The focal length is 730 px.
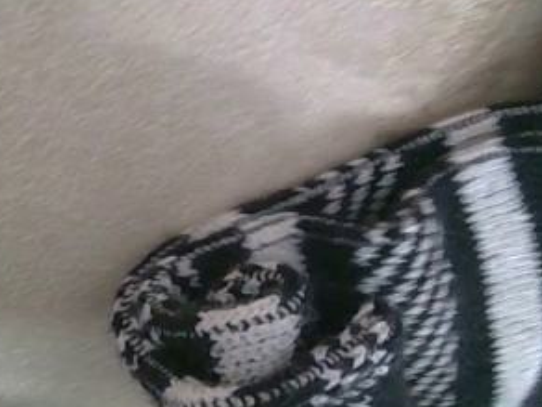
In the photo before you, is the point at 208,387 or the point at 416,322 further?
the point at 416,322

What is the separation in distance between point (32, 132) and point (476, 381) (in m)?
0.085

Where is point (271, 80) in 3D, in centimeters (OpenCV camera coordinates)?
(0.0, -1.7, 10.2)

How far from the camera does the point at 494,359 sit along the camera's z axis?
127mm

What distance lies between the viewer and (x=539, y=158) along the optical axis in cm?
11.4

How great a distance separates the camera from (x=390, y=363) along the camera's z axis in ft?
0.314

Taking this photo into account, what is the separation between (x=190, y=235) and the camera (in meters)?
0.107

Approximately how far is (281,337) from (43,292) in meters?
0.038

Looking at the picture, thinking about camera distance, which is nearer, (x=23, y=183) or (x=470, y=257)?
(x=23, y=183)

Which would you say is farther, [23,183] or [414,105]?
[414,105]

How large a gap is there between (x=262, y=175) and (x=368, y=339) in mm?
30

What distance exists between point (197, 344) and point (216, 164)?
0.030 m

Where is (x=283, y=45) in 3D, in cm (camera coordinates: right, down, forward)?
(0.2, -2.2, 10.0)

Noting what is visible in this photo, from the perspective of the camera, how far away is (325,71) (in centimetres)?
10.5

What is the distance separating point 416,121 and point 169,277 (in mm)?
47

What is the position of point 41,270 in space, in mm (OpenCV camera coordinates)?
(-32, 9, 99)

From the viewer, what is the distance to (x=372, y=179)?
0.365 feet

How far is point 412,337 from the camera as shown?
11.6 cm

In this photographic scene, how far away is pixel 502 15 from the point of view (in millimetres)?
114

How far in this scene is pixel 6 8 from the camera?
0.081 meters

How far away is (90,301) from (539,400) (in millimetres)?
88
